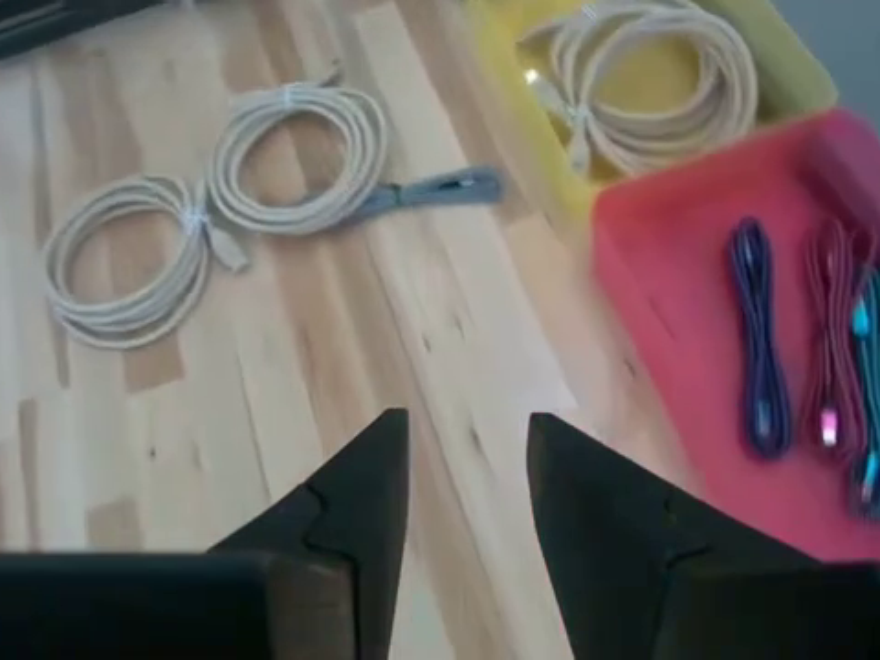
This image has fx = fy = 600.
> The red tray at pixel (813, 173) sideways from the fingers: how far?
27.0 cm to the right
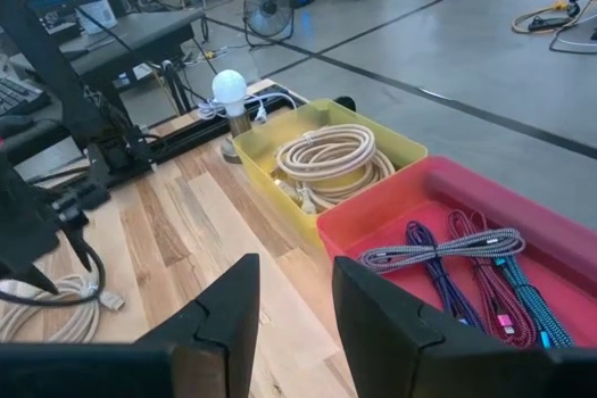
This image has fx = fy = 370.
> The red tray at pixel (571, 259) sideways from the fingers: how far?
28.0 cm to the right
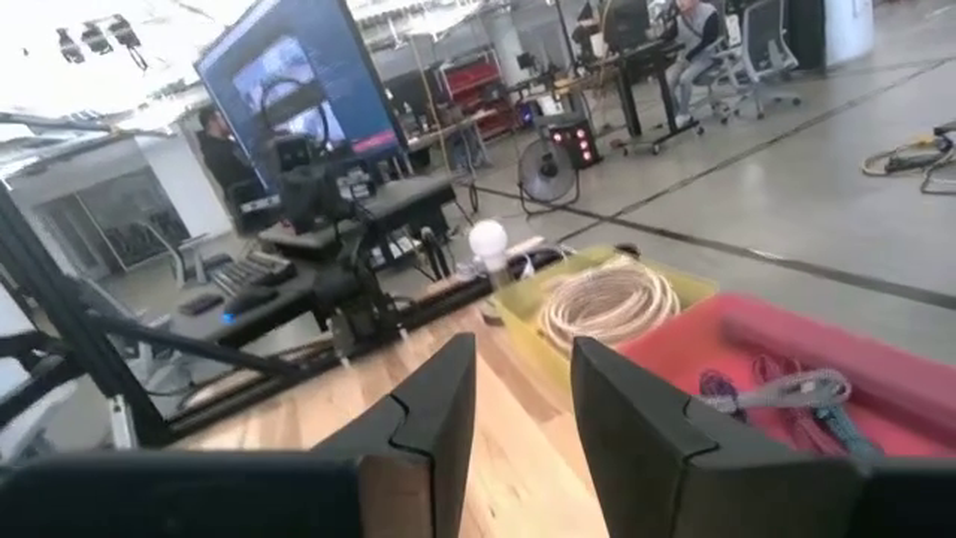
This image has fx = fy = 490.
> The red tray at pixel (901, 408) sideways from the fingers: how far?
30.6 cm to the right
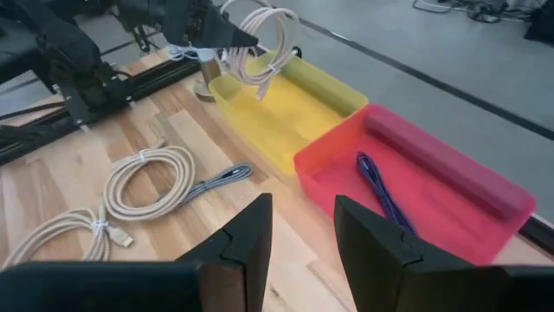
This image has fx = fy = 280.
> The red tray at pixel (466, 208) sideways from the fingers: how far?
25.5 cm to the right
